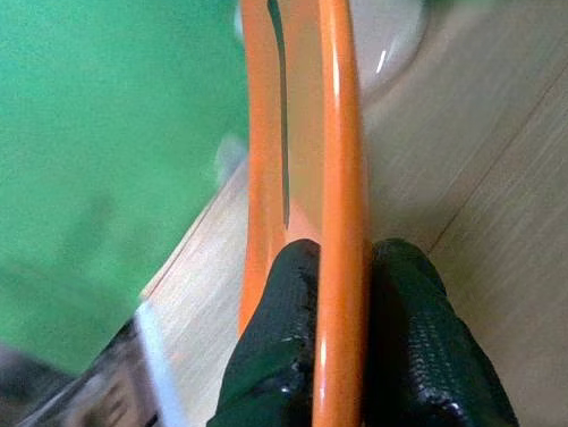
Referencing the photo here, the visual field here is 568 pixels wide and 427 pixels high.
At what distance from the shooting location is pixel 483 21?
0.935 ft

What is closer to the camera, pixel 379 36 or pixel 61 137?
pixel 379 36

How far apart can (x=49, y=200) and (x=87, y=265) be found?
0.230ft

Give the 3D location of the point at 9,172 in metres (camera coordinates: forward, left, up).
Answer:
(0.400, 0.230, 0.035)

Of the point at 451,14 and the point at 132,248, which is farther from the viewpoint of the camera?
the point at 132,248

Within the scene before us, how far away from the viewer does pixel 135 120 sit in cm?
40.6

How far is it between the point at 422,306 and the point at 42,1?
15.66 inches

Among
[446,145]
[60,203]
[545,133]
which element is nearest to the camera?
[545,133]

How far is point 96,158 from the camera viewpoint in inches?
16.18

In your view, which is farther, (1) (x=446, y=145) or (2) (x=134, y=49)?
(2) (x=134, y=49)

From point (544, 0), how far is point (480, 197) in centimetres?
13.1

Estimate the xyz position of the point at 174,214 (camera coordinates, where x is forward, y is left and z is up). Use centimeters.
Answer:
(44.4, 10.4, -0.1)

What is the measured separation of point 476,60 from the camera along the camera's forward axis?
0.269 m

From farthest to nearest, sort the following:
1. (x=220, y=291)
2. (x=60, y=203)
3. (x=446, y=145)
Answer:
(x=60, y=203) → (x=220, y=291) → (x=446, y=145)

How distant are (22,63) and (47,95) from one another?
29mm

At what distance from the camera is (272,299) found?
0.073 m

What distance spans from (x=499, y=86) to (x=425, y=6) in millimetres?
123

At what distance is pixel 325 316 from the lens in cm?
5.9

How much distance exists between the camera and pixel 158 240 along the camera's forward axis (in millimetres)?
450

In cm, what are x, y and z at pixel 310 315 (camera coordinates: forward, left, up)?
(6.7, -0.4, -1.5)

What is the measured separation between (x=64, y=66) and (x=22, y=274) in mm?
192

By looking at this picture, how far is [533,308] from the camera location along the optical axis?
16.2cm

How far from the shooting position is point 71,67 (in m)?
0.381
